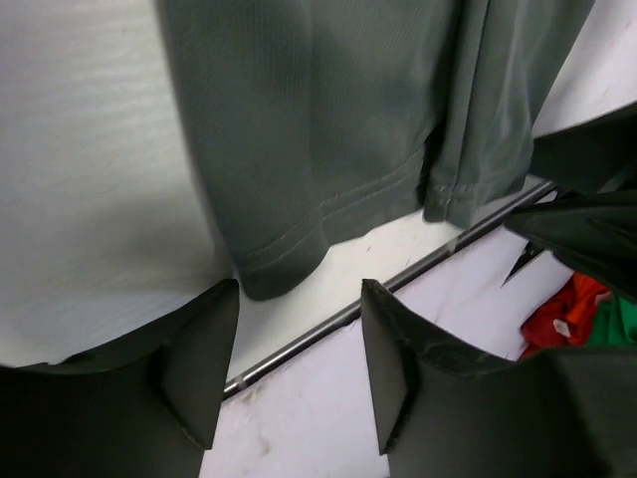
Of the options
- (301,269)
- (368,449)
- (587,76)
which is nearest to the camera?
(301,269)

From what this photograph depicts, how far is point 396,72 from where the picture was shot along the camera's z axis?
14.4 centimetres

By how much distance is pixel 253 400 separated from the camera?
7.95 inches

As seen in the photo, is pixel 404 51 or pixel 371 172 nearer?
pixel 404 51

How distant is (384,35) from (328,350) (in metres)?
0.162

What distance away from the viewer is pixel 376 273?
218 mm

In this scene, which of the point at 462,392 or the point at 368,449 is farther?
the point at 368,449

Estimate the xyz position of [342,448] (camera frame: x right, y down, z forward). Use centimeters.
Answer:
(2.9, 18.7, 35.3)

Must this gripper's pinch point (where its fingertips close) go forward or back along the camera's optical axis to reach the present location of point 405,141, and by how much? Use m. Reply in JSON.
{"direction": "forward", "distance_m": 0.021}

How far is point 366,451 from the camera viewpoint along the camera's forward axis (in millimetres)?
407

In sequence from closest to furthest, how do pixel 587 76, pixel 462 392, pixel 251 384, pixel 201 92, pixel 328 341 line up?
pixel 462 392 < pixel 201 92 < pixel 251 384 < pixel 328 341 < pixel 587 76

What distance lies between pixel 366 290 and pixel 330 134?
0.187 feet

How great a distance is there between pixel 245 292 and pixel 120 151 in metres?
0.074

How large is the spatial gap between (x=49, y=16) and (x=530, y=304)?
1.979 ft

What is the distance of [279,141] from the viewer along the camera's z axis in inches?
5.05

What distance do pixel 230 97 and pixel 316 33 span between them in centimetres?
3.3

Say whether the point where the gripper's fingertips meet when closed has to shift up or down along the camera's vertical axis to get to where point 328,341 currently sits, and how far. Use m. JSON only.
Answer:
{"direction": "down", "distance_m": 0.038}

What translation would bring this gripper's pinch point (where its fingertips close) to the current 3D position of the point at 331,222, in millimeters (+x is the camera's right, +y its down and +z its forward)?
(14, -25, 19)

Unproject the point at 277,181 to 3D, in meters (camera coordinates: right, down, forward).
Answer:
(-0.012, -0.021, 0.137)

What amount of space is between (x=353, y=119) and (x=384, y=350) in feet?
0.288

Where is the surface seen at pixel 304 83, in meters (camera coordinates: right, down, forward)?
(-0.002, -0.050, 0.121)

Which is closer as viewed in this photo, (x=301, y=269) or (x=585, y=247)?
(x=301, y=269)

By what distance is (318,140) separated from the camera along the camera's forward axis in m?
0.139

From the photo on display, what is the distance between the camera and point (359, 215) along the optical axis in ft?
0.584

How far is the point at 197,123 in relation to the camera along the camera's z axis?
0.108m

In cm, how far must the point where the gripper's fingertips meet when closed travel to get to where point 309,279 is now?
3.1

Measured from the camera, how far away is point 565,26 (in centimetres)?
18.8
